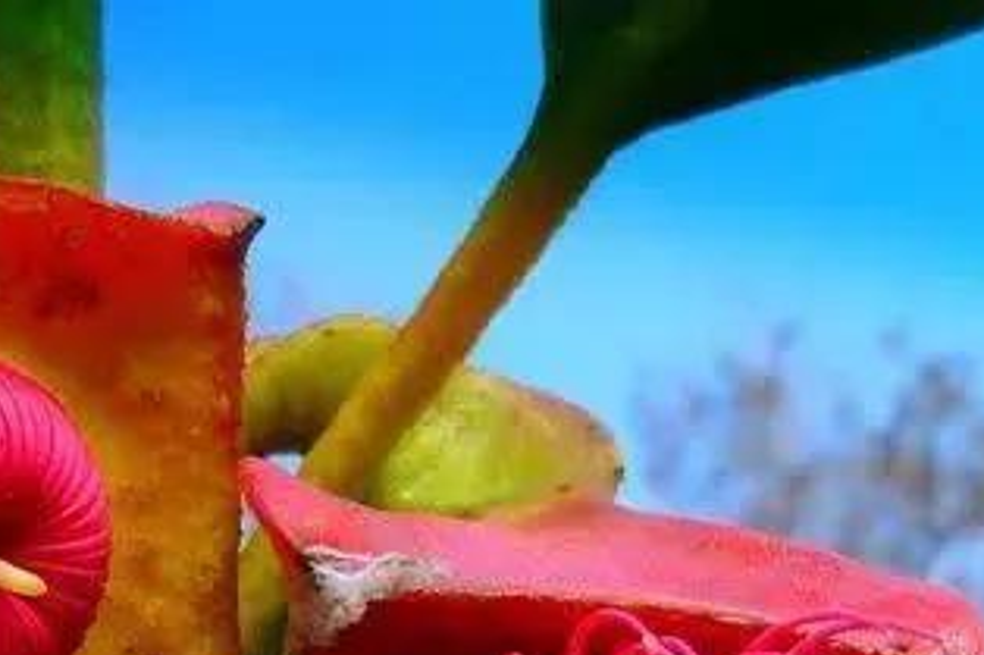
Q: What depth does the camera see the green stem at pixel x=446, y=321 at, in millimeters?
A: 216 millimeters.
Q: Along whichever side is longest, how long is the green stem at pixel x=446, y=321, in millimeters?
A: 32 millimeters.
